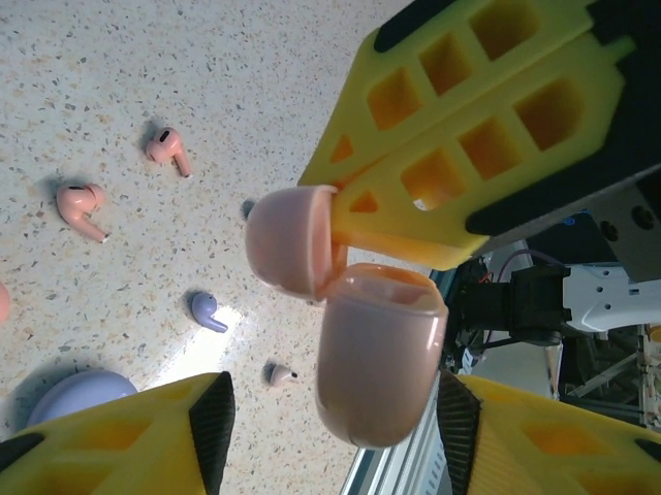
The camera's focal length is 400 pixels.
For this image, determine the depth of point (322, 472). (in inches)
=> 12.9 inches
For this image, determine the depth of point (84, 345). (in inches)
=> 8.0 inches
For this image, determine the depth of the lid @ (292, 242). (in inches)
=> 2.5 inches
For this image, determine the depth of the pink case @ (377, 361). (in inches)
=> 2.4 inches
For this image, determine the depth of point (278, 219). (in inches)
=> 2.6 inches
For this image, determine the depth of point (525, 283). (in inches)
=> 18.2 inches
